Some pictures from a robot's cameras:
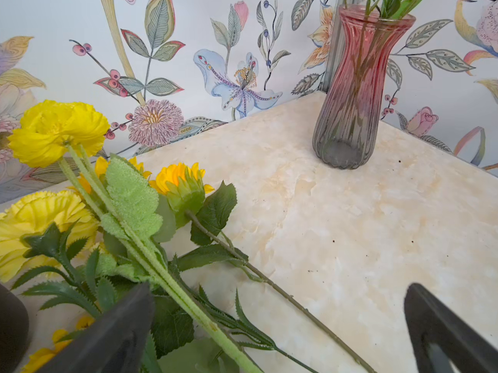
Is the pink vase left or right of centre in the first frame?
right
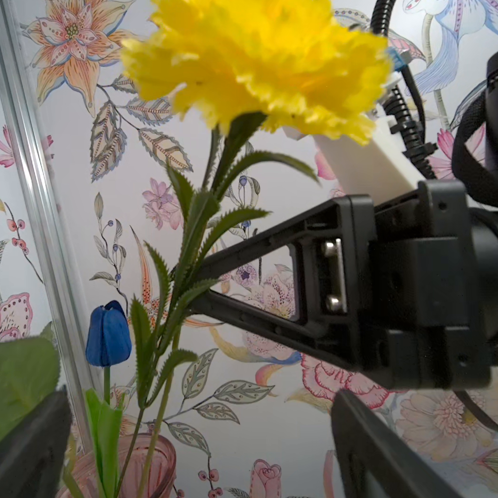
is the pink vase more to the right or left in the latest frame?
left
